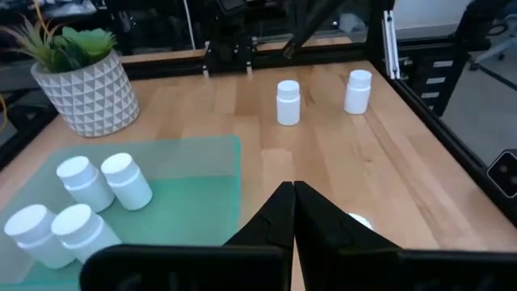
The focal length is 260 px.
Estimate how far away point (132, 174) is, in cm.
31.7
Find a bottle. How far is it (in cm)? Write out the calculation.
Position in the image: (27, 225)
Edges: (18, 211), (68, 264)
Apparent span = √((68 - 18)² + (264 - 211)²) = 73 px
Physical span ≈ 7.6 cm
Depth = focal length × physical span / apparent span = 260 × 7.6 / 73 = 27.1 cm
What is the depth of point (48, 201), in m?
0.33
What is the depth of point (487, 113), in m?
1.81
